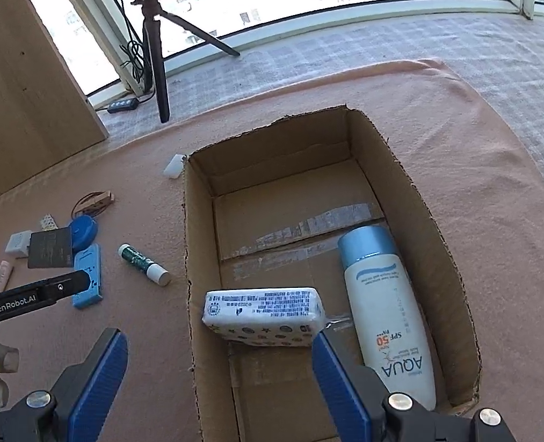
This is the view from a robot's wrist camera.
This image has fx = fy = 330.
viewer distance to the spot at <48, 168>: 50 cm
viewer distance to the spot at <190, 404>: 23 cm
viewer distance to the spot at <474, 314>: 22 cm
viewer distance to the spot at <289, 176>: 33 cm
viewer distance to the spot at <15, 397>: 25 cm
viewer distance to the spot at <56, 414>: 6 cm
